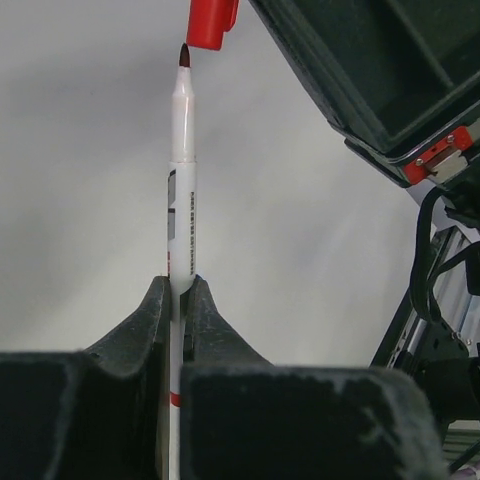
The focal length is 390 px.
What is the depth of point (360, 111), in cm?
11.3
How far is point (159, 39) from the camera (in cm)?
45.6
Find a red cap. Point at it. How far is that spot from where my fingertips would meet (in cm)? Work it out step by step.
Where the fingertips would meet: at (204, 292), depth: about 14.9 cm
Red cap: at (212, 17), depth: about 11.1 cm
Forward = object depth - fingertip depth = 11.1 - 14.9 = -3.8 cm
Right of the fingertips: about 0.2 cm
Down from the fingertips: about -8.3 cm
Total distance = sqrt(forward^2 + right^2 + down^2) = sqrt((-3.8)^2 + 0.2^2 + (-8.3)^2) = 9.1 cm
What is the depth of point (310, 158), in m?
0.51
